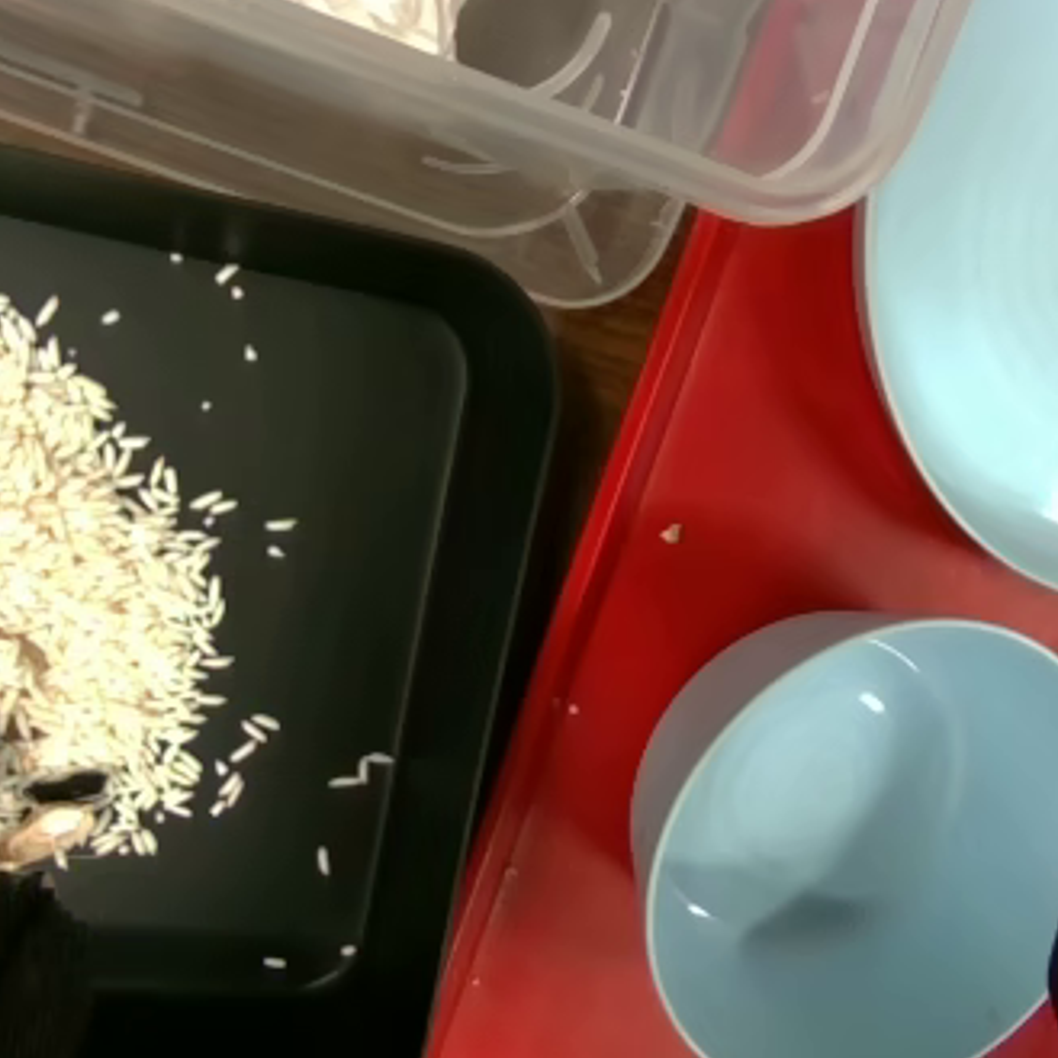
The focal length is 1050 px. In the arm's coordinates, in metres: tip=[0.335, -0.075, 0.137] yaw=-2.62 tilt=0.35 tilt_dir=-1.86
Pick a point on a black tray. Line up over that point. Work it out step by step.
Black tray: pixel (381, 461)
Where the gripper would land: (398, 576)
Gap right in the picture ≈ -0.003 m
Gap up in the picture ≈ 0.026 m
Picture right, in the arm's axes = (cos(yaw), sin(yaw)) = (cos(-2.62), sin(-2.62)) = (-0.867, -0.498)
Picture up, in the arm's axes = (-sin(yaw), cos(yaw)) = (0.498, -0.867)
Move = gap right * picture right + gap up * picture up = -0.003 * (-0.867, -0.498) + 0.026 * (0.498, -0.867) = (0.016, -0.021) m
Goal = tip + move = (0.335, -0.075) + (0.016, -0.021) = (0.351, -0.096) m
Distance to move = sqrt(0.016^2 + (-0.021)^2) = 0.026 m
Lined up to begin with (within 0.02 m)? 0.026 >= 0.02, so no
